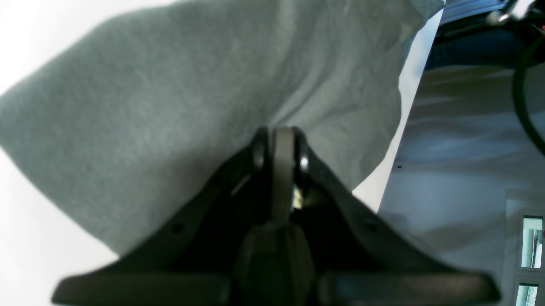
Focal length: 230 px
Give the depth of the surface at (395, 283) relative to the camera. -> 4.0 cm
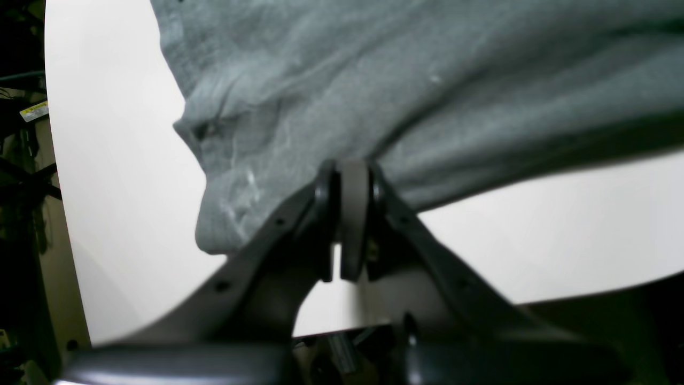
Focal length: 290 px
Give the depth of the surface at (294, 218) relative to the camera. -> 8.4 cm
